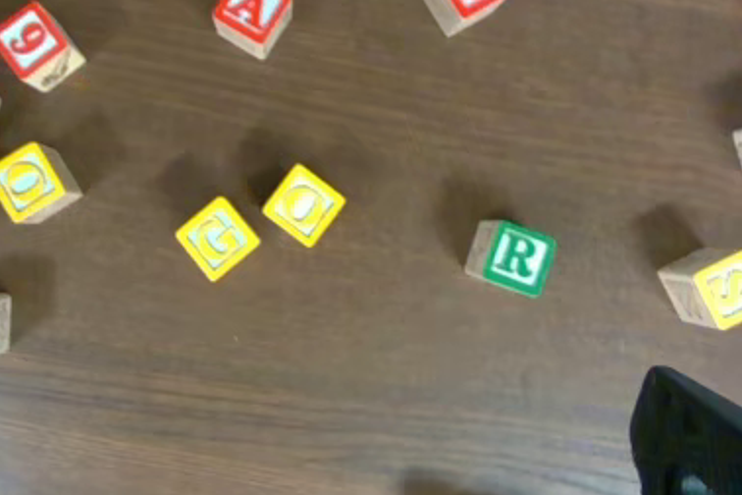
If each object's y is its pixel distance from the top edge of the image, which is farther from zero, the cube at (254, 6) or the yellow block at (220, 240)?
the yellow block

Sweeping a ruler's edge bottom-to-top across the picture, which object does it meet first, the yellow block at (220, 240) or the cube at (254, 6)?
the yellow block

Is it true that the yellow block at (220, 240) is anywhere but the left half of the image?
no

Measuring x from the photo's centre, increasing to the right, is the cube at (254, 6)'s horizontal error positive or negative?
negative

